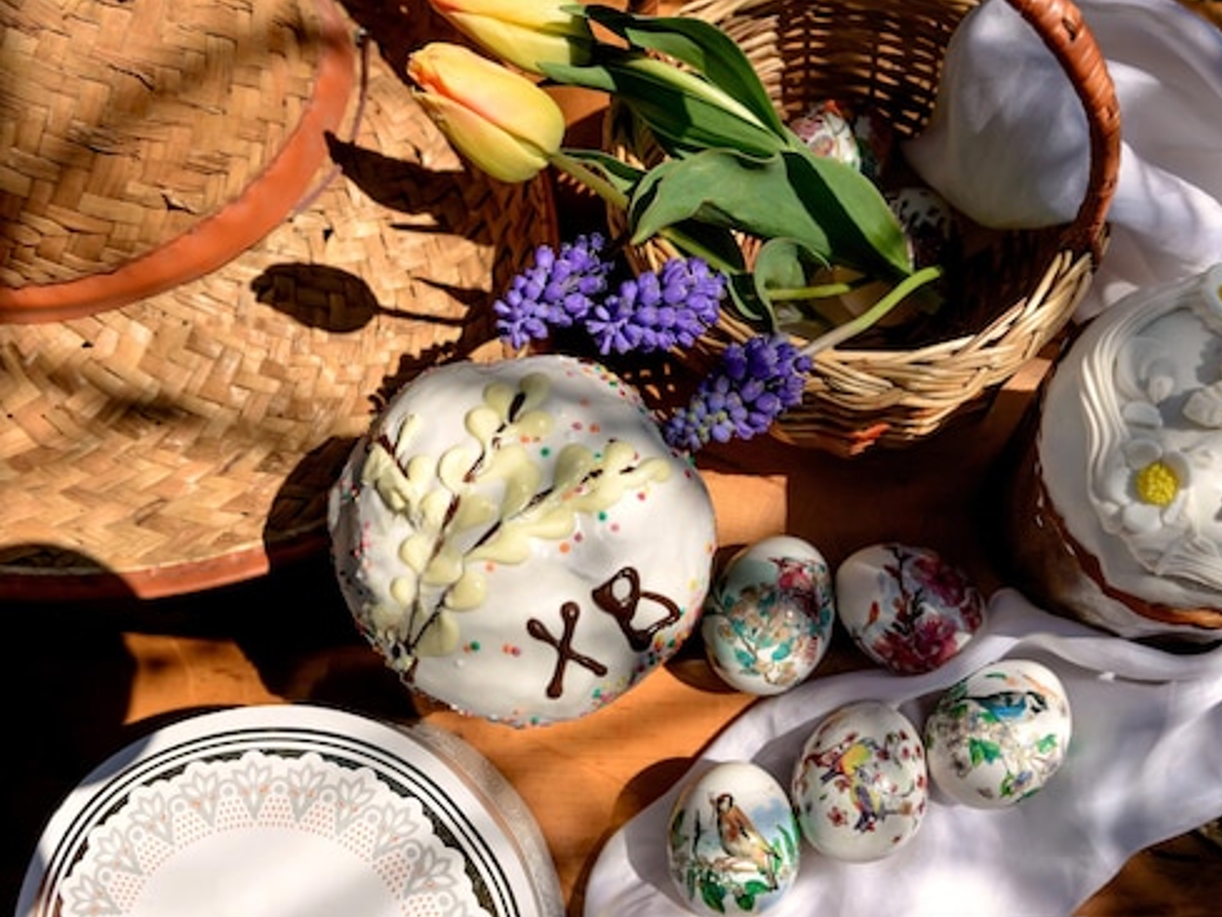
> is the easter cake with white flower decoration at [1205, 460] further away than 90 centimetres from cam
no
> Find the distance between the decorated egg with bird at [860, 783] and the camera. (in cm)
69.9 centimetres
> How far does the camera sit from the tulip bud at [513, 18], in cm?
62.8 centimetres
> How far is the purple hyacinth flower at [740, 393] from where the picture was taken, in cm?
63.1 centimetres
